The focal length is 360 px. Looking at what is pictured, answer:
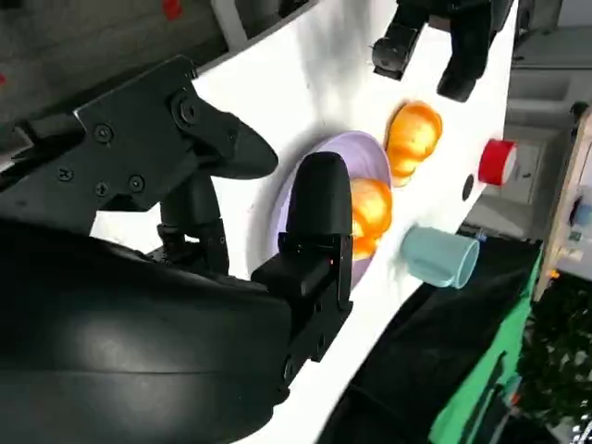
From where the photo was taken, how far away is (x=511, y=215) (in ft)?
7.050

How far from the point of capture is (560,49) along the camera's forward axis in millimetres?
2194

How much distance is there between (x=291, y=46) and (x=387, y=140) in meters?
0.197

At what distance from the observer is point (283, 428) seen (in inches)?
18.35

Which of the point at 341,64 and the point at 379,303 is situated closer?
the point at 341,64

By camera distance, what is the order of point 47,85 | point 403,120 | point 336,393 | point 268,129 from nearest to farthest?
1. point 268,129
2. point 403,120
3. point 336,393
4. point 47,85

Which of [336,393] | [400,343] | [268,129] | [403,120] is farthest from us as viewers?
[400,343]

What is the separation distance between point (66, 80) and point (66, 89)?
0.73 inches

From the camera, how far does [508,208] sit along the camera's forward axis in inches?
84.43

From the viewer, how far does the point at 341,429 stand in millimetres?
870

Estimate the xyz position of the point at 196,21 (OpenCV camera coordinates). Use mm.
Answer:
(-250, -515, 905)

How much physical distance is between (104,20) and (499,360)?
1.364m

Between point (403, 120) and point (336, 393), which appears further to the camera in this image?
point (336, 393)

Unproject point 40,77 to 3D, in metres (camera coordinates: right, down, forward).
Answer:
(-0.514, -0.299, 0.720)

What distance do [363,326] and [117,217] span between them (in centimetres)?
42.3

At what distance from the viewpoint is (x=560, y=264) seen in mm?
2275

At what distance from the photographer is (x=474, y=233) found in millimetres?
1204

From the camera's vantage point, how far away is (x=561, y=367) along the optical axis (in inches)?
148.94

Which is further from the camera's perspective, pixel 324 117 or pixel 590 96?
pixel 590 96

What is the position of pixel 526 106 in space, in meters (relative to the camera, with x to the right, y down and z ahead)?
(1.305, -0.675, 2.030)

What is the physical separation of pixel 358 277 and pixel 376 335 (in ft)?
0.721

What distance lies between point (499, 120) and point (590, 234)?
184.4cm

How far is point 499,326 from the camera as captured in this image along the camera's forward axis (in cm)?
96.8
